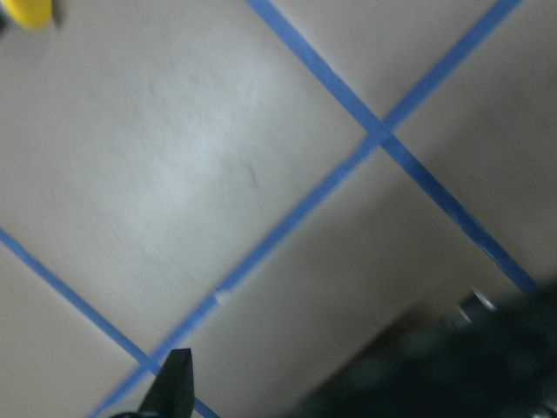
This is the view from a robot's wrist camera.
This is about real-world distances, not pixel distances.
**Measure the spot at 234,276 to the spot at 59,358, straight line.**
approx. 16.3 cm

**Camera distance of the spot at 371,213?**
approx. 26.3 cm

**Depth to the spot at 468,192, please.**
approx. 25.3 cm

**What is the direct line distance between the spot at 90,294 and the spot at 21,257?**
approx. 5.8 cm

